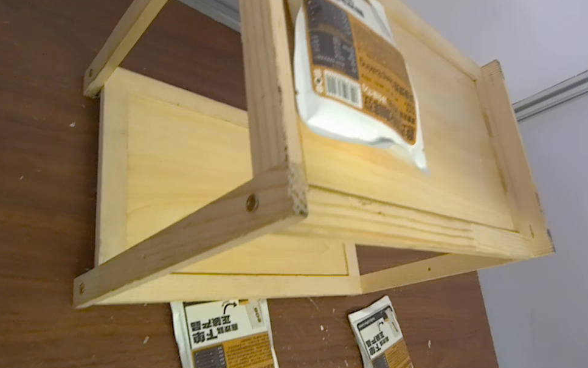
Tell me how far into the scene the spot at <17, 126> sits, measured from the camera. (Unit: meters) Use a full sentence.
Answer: The spot at <17, 126> has a depth from the camera of 0.306 m.
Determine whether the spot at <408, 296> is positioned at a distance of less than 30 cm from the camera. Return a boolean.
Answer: False
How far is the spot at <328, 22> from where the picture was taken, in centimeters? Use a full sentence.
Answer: The camera sees the spot at <328, 22> at a depth of 18.7 cm.
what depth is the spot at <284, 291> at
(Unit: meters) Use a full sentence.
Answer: Seen from the camera, the spot at <284, 291> lies at a depth of 0.400 m.
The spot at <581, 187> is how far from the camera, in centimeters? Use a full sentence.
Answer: The estimated depth of the spot at <581, 187> from the camera is 70.1 cm.
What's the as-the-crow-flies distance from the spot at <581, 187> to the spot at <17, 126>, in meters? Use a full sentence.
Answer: The 3D distance between the spot at <581, 187> and the spot at <17, 126> comes to 0.811 m.
